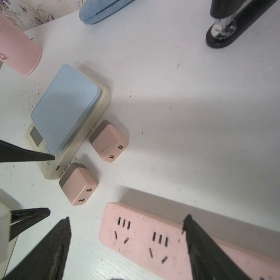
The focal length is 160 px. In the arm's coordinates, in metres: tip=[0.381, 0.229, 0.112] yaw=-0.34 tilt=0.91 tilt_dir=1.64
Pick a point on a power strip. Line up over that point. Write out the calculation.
Power strip: at (141, 240)
Spot straight below the gripper: (162, 217)
Error right in the image: about -0.022 m
Error up in the image: about -0.022 m
Image right, in the arm's axes = (cos(yaw), sin(yaw)) = (cos(-0.34), sin(-0.34)) = (0.943, -0.333)
Image up, in the arm's axes = (-sin(yaw), cos(yaw)) = (0.333, 0.943)
Move = error right * image right + error up * image up = -0.022 * (0.943, -0.333) + (-0.022) * (0.333, 0.943) = (-0.028, -0.013) m
New position = tip + move = (0.381, 0.229) + (-0.028, -0.013) = (0.353, 0.216) m
Length of the move = sqrt((-0.028)^2 + (-0.013)^2) = 0.031 m
Already lined up (within 0.02 m)? 0.031 >= 0.02, so no
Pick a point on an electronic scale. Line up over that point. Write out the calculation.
Electronic scale: at (66, 109)
Spot straight below the gripper: (162, 217)
Error right in the image: about -0.149 m
Error up in the image: about 0.150 m
Image right, in the arm's axes = (cos(yaw), sin(yaw)) = (cos(-0.34), sin(-0.34)) = (0.943, -0.333)
Image up, in the arm's axes = (-sin(yaw), cos(yaw)) = (0.333, 0.943)
Move = error right * image right + error up * image up = -0.149 * (0.943, -0.333) + 0.150 * (0.333, 0.943) = (-0.091, 0.191) m
New position = tip + move = (0.381, 0.229) + (-0.091, 0.191) = (0.290, 0.420) m
Length of the move = sqrt((-0.091)^2 + 0.191^2) = 0.212 m
Already lined up (within 0.02 m)? 0.212 >= 0.02, so no
